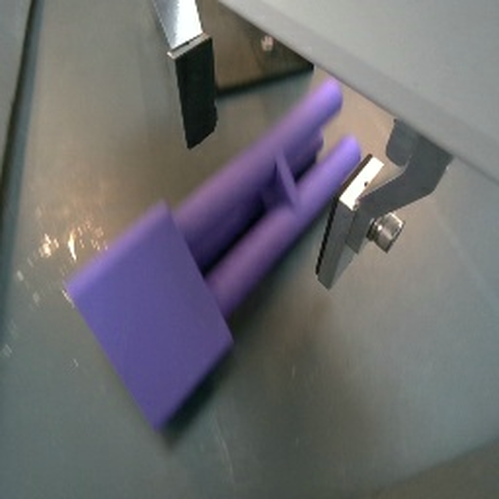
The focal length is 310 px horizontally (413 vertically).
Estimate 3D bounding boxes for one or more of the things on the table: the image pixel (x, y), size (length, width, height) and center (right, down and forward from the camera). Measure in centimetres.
1. purple plastic object: [145, 301]; [3.9, 3.8, 5.5]; [-3.3, 2.5, 12.1] cm

